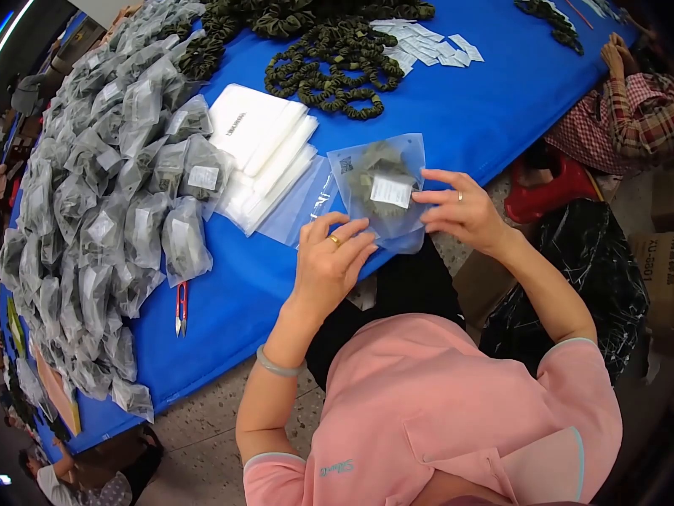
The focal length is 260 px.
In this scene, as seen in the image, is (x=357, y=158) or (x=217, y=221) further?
(x=217, y=221)

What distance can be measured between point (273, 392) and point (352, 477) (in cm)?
16.3

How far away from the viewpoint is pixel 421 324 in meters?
0.385

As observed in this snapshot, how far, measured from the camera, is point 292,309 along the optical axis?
31.5 cm

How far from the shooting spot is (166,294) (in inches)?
14.39

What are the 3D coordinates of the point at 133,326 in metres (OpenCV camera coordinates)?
(-0.390, 0.140, 0.366)

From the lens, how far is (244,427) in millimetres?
275

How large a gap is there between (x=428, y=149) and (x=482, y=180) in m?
0.097

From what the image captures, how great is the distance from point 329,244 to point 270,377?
0.185m

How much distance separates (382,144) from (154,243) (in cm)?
36.5

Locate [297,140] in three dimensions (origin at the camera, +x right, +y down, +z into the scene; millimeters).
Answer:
(-57, -167, 356)

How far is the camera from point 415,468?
0.501 feet

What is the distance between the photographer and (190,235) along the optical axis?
328 mm

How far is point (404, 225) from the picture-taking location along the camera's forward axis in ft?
1.020

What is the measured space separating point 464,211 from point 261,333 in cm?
32.0

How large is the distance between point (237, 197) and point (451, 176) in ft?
0.989

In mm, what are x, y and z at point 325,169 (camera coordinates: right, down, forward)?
(-16, -120, 361)

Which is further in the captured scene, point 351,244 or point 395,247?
point 395,247

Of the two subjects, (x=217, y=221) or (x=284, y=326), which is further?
(x=217, y=221)

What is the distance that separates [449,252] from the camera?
1.065 m

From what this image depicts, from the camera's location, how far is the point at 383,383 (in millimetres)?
255
